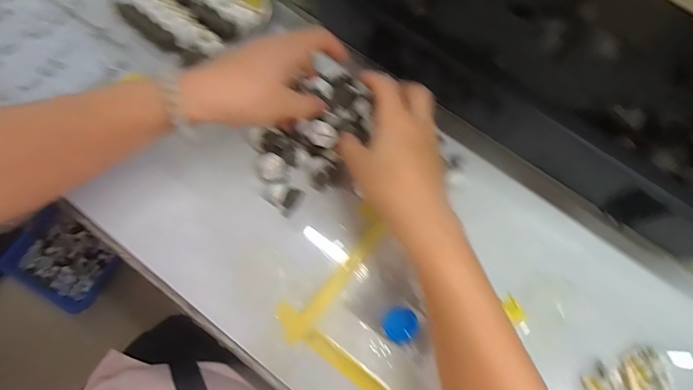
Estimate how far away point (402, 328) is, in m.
0.351
